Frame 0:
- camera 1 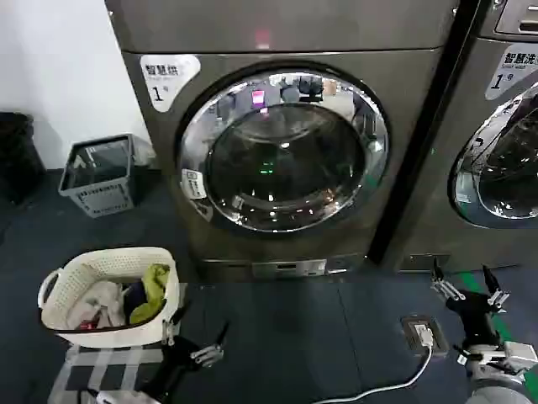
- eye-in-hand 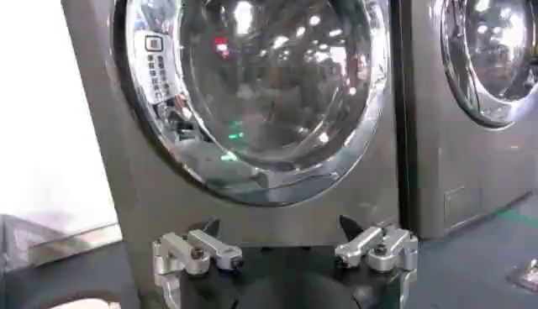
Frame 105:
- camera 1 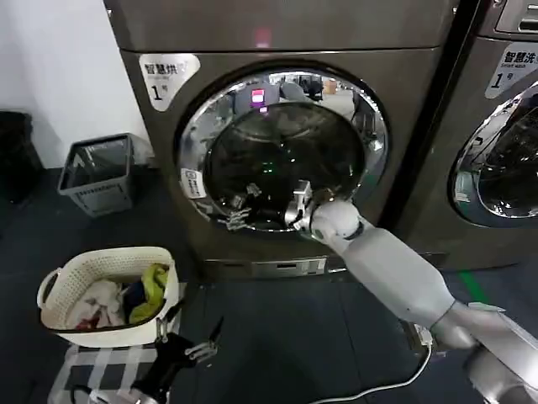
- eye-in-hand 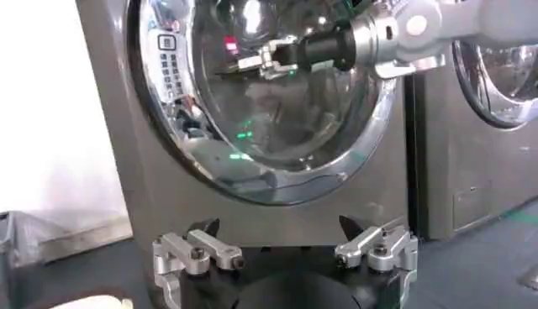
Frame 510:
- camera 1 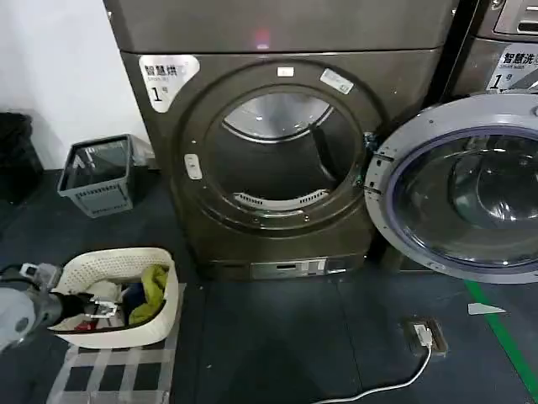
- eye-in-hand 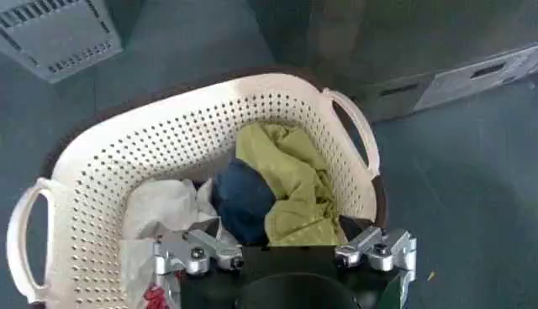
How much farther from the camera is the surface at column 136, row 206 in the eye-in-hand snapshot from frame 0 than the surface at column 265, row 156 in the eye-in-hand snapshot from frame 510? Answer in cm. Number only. 9.8
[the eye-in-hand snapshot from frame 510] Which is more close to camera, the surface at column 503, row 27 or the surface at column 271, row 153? surface at column 271, row 153
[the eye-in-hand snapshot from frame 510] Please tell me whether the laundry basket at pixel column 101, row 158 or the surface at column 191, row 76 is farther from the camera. surface at column 191, row 76
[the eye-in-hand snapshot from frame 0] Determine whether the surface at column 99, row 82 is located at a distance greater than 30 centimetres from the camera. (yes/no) Yes
